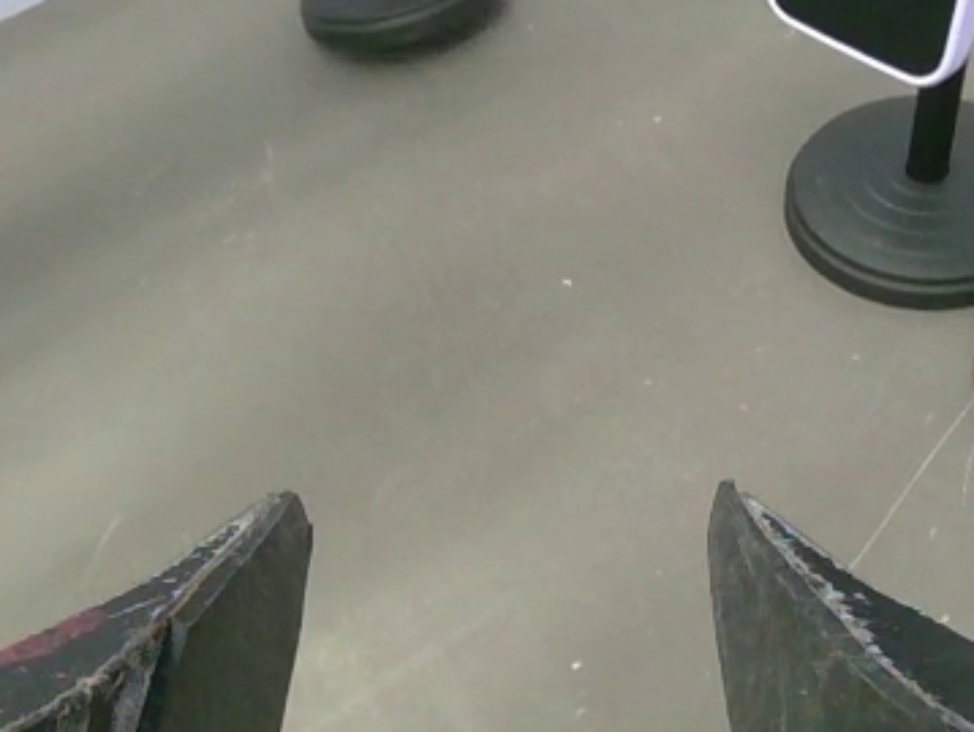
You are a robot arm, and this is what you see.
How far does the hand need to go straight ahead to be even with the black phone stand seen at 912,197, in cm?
25.1 cm.
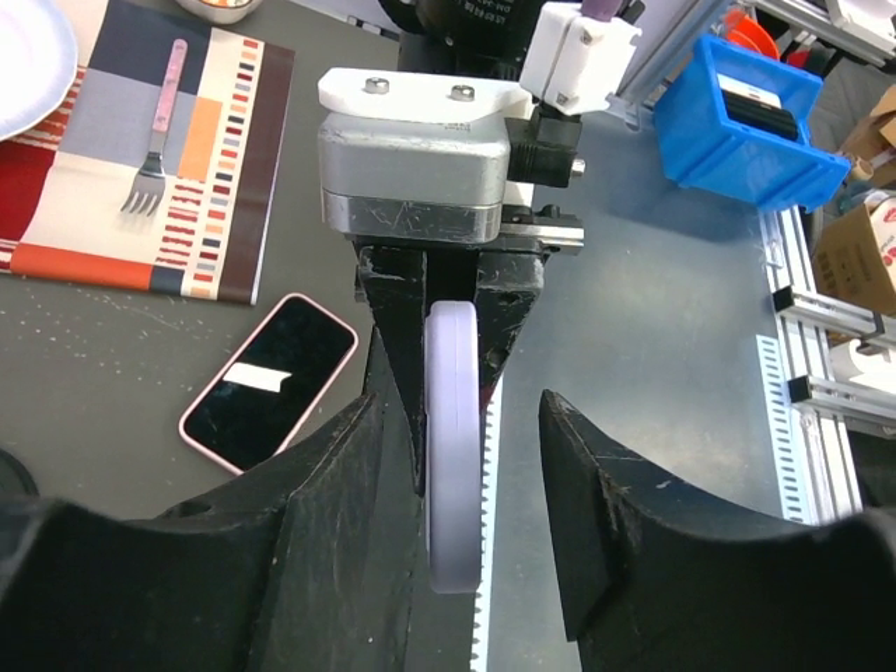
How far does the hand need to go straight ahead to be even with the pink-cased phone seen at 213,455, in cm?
11.0 cm.
